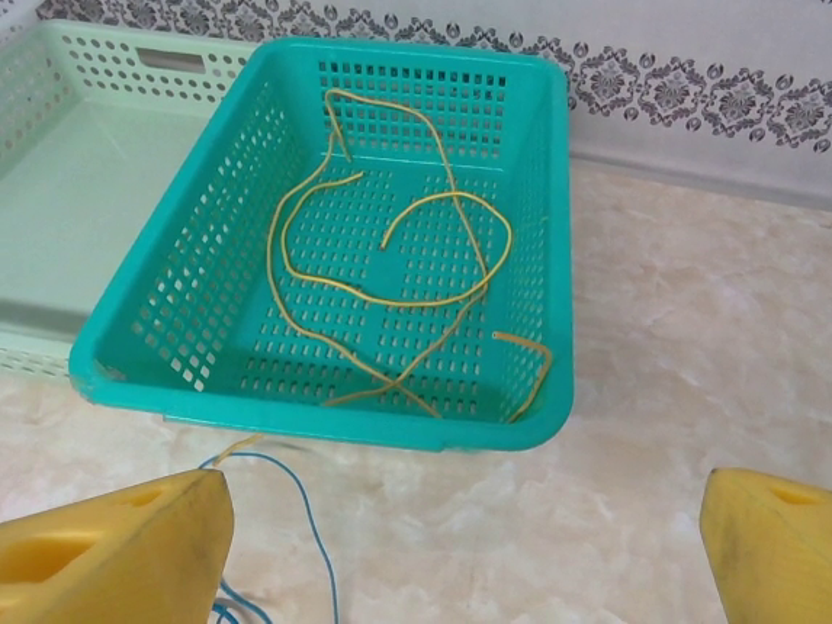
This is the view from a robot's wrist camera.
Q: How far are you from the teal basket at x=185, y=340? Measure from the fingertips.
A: 32.7cm.
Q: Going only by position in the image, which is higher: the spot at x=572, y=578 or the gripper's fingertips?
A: The gripper's fingertips.
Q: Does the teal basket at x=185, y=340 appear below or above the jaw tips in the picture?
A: Above.
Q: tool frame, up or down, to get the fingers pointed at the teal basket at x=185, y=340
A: Down.
